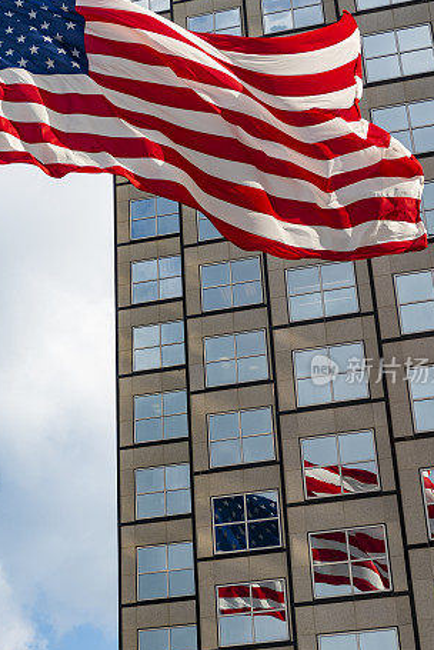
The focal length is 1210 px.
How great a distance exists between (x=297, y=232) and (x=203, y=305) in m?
34.4

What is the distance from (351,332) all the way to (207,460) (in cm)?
817

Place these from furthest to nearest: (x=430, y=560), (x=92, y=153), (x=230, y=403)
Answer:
(x=230, y=403)
(x=430, y=560)
(x=92, y=153)

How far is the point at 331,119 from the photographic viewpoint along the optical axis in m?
20.7

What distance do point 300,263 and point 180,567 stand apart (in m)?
14.7

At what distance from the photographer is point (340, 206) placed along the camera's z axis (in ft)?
66.4

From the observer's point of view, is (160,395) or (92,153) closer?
(92,153)

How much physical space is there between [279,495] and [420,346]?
8.50 metres

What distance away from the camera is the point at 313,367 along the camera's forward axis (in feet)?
165

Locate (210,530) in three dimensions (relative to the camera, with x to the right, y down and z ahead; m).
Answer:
(-0.26, 8.52, 49.74)

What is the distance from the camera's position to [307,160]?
20.6 meters

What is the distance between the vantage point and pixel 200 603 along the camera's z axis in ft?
158

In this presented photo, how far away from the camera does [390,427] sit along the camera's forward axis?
47351mm

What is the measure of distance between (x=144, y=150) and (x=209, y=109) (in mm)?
1305

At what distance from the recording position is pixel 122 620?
5395 cm

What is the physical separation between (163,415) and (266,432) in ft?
24.2

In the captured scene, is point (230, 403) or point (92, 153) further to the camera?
point (230, 403)

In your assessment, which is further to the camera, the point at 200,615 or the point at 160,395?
the point at 160,395

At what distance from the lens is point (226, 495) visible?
165 feet

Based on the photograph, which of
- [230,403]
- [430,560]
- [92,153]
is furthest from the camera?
[230,403]

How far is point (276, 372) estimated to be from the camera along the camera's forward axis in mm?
50559

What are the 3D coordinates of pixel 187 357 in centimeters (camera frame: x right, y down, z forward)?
(-131, 147, 5364)

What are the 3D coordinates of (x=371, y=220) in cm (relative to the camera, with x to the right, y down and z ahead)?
(256, -172, 2024)
